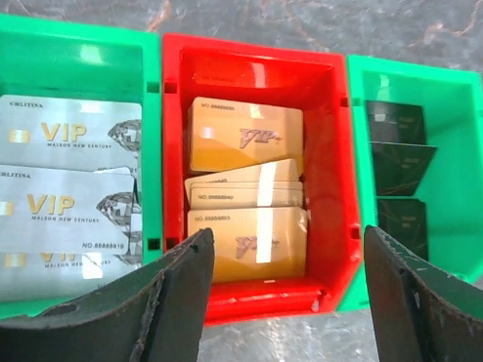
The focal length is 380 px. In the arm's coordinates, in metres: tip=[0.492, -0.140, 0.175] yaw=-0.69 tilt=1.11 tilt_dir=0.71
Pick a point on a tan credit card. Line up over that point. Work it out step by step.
Tan credit card: at (260, 244)
Going straight down, the gripper lands at: (228, 255)
Gap right in the image: about 0.023 m
Gap up in the image: about 0.008 m
Image right, in the arm's axes = (cos(yaw), sin(yaw)) = (cos(-0.69), sin(-0.69)) = (0.771, -0.637)
Image up, in the arm's axes = (-sin(yaw), cos(yaw)) = (0.637, 0.771)
Move = gap right * image right + gap up * image up = 0.023 * (0.771, -0.637) + 0.008 * (0.637, 0.771) = (0.023, -0.008) m
Target = tip + move = (0.492, -0.140) + (0.023, -0.008) = (0.515, -0.148) m
Length of the move = sqrt(0.023^2 + (-0.008)^2) = 0.024 m
Lined up already (within 0.02 m)? 0.024 >= 0.02, so no
